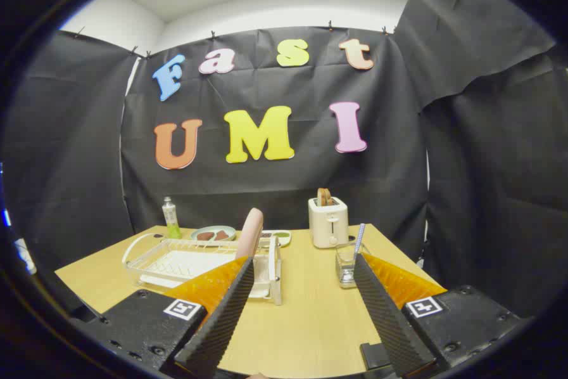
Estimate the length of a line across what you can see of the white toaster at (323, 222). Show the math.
Physical size ≈ 13.0 cm
Opposite edges: (309, 223), (347, 221)
Size in the image = sqrt((347 - 309)^2 + (223 - 221)^2) = 38 px
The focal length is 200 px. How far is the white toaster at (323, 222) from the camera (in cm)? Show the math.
Distance = focal length * physical size / size in the image = 200 * 13.0 / 38 = 68.4 cm
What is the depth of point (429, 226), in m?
0.977
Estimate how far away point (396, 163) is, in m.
1.020
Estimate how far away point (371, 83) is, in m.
1.000
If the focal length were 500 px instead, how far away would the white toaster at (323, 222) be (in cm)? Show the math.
Distance = focal length * physical size / size in the image = 500 * 13.0 / 38 = 171.1 cm
